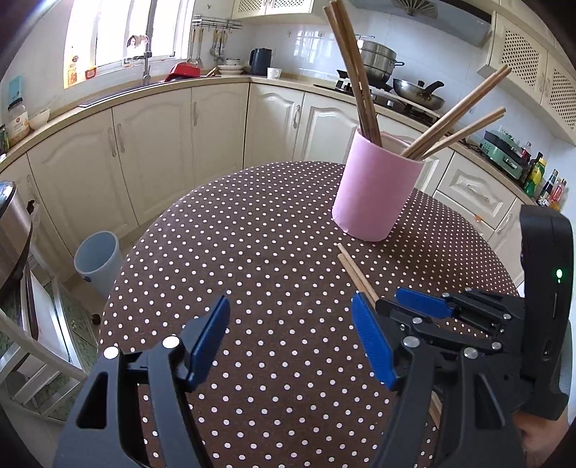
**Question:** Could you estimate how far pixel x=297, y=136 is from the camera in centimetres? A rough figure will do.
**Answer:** approximately 120 centimeters

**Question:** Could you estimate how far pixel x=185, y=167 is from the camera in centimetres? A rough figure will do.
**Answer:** approximately 113 centimeters

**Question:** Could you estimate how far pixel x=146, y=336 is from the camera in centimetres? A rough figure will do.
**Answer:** approximately 13 centimeters

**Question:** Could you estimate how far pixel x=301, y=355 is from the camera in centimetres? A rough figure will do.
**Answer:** approximately 15 centimeters

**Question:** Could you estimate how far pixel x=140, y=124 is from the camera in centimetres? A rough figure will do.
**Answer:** approximately 73 centimeters

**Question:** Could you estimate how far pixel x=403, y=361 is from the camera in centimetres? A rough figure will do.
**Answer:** approximately 7 centimeters

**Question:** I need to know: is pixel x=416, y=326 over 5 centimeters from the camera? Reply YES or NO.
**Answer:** YES

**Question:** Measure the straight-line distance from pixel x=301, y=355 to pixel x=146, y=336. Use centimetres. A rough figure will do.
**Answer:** approximately 12 centimeters

